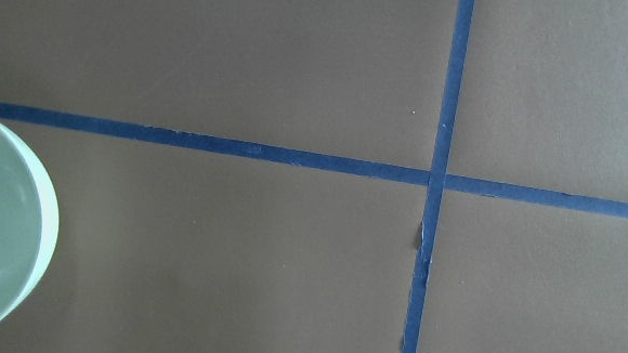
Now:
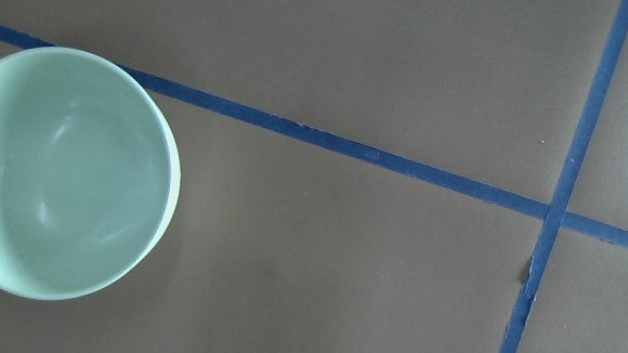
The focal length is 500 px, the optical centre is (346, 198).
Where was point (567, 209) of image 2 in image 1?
[447, 172]
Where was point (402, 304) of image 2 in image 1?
[308, 290]
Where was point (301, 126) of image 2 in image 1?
[178, 132]
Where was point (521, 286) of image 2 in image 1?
[416, 251]
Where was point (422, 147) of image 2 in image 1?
[302, 135]
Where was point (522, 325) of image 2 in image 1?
[423, 288]
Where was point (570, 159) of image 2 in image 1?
[441, 125]
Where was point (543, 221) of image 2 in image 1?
[426, 187]
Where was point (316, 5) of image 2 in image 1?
[173, 11]
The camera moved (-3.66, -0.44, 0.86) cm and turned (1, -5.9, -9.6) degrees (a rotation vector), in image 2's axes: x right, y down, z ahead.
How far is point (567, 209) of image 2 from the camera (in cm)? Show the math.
Same point in image 1: (447, 172)
Lens distortion: small
Without the rotation = (447, 172) rotated by (-1, 5.9, 9.6) degrees = (504, 202)
Parallax in x = 504 − 567 = -63 px
Pixels from centre = 504 − 346 = 158 px
Depth = (focal length × move right − pixels from centre × move ahead) ÷ parallax = (500 × (-3.66) − 158 × 0.86) ÷ (-63) = (-1830 − 135.88) ÷ (-63) = -1965.88 ÷ (-63) = 31.2 cm
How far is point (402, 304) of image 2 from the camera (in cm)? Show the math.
Same point in image 1: (308, 290)
Lens distortion: small
Without the rotation = (308, 290) rotated by (-1, 5.9, 9.6) degrees = (344, 295)
Parallax in x = 344 − 402 = -58 px
Pixels from centre = 344 − 346 = -2 px
Depth = (focal length × move right − pixels from centre × move ahead) ÷ parallax = (500 × (-3.66) − (-2) × 0.86) ÷ (-58) = (-1830 − (-1.72)) ÷ (-58) = -1828.28 ÷ (-58) = 31.5 cm
